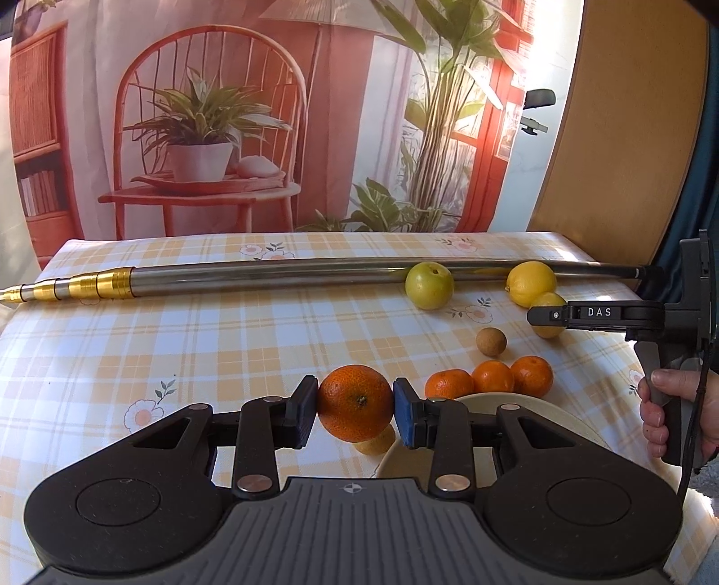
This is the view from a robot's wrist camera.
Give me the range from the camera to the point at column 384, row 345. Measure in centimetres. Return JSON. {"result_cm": 28.5}
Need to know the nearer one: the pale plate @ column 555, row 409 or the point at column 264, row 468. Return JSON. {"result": "point at column 264, row 468"}
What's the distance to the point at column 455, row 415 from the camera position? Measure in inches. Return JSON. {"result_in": 3.6}
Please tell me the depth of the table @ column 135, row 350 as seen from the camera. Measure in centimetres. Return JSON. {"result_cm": 23.5}
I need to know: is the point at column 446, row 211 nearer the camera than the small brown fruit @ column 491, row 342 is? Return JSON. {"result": false}
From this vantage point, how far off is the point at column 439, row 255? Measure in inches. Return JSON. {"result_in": 17.2}
